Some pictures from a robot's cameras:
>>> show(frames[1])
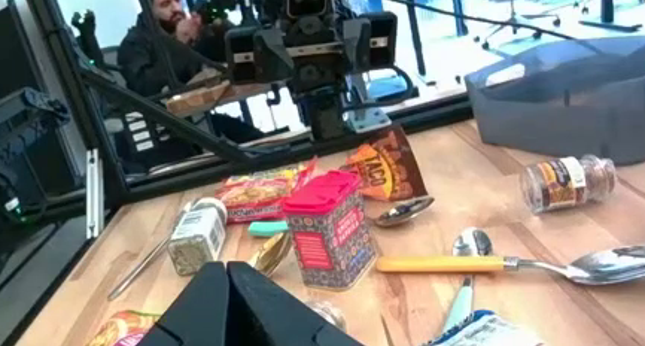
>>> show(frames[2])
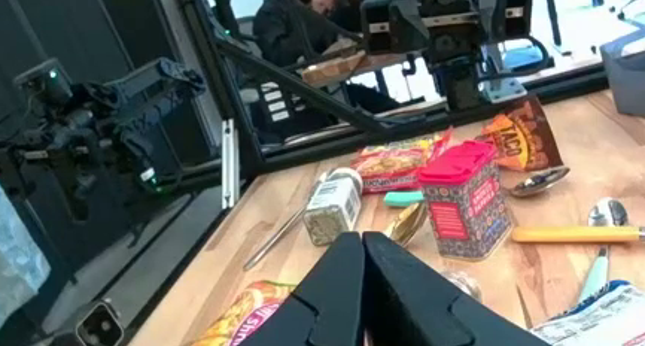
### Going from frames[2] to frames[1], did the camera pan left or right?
right

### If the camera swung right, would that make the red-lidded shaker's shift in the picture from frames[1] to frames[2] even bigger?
no

